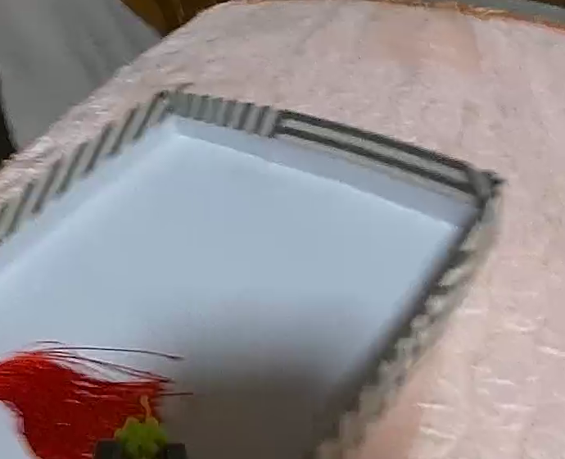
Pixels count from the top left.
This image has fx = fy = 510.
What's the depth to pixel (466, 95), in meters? 0.349 meters.
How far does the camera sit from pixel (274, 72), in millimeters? 416 millimeters.
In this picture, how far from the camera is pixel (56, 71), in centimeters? 79.1 centimeters.
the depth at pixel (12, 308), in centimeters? 24.2 centimeters.
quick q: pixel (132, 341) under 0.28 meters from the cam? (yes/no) Yes.
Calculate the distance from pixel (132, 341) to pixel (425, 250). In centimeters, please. 14.4 centimeters.
